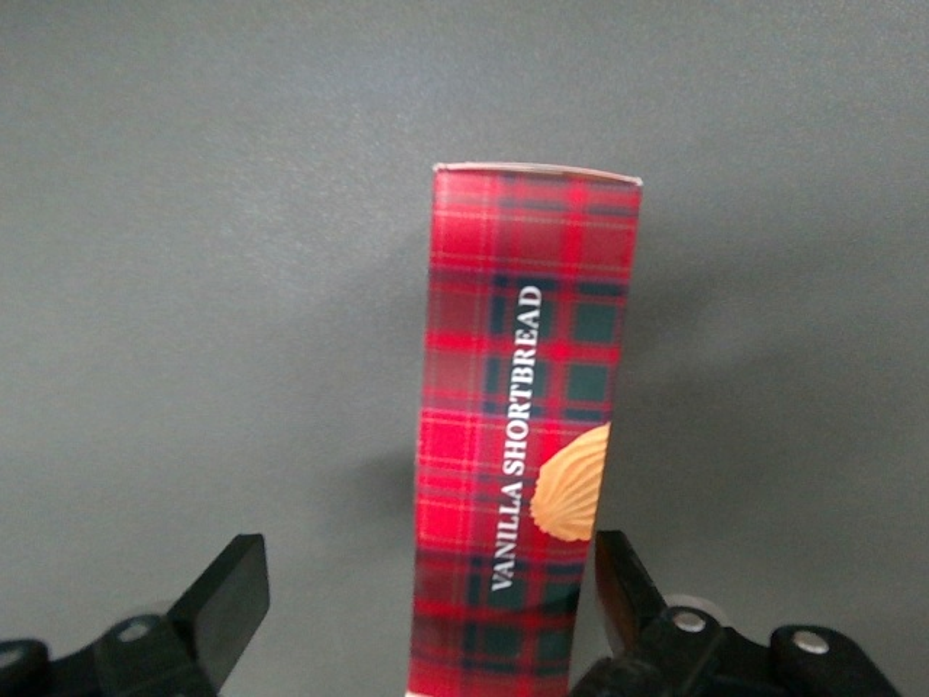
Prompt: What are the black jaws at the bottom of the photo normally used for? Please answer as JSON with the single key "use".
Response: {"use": "gripping and holding objects"}

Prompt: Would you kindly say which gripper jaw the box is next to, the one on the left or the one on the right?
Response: The one on the right

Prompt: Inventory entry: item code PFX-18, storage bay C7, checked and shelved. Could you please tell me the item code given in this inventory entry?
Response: PFX-18

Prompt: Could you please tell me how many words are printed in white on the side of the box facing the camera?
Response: Two words

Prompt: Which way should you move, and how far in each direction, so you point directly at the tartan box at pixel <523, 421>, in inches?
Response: 0.9 right, 1.8 up

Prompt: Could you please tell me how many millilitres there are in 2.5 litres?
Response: There are 2,500 millilitres in 2.5 litres.

